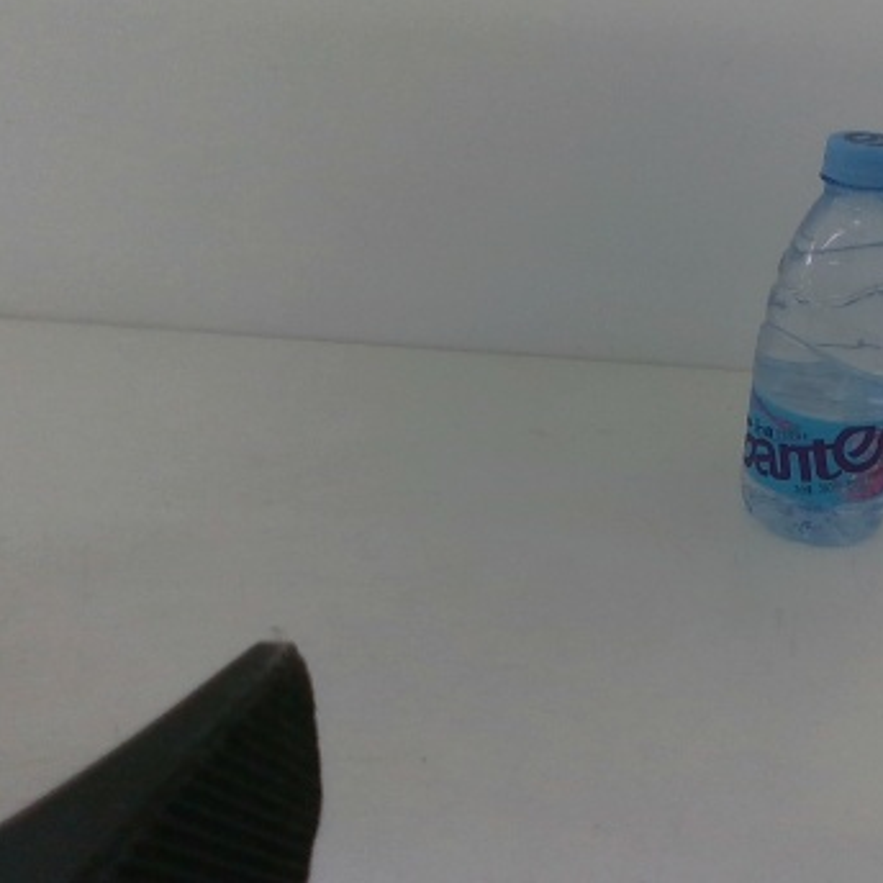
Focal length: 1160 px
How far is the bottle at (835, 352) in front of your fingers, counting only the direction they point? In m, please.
0.328 meters ahead.
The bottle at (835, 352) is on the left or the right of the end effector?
Going by the photo, right.
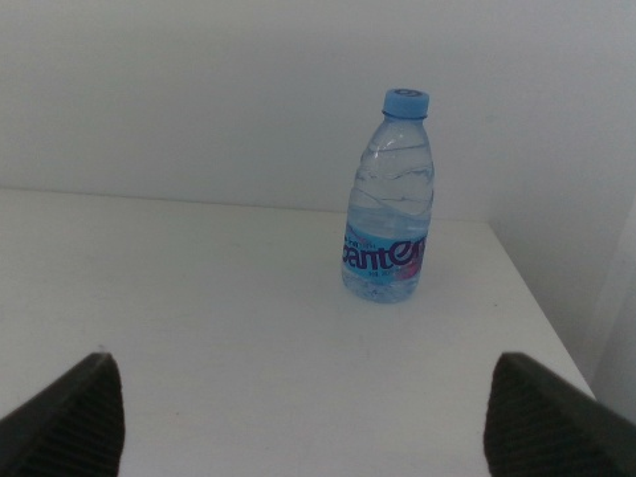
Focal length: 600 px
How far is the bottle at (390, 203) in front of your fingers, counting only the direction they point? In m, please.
0.329 meters ahead.
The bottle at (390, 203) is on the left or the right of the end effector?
Going by the photo, right.
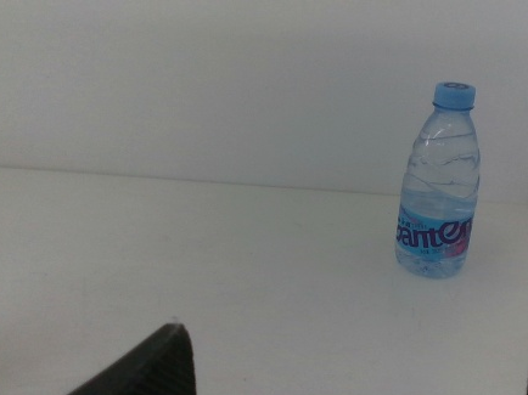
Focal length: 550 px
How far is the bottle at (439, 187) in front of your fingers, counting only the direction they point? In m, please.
0.328 meters ahead.
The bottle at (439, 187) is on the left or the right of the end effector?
Going by the photo, right.
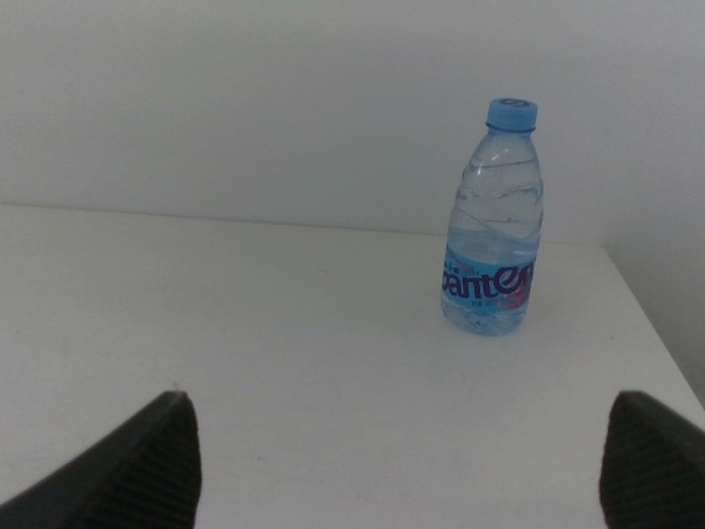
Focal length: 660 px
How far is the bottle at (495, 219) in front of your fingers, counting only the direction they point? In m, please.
0.329 meters ahead.
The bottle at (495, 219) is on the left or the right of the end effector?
Going by the photo, right.
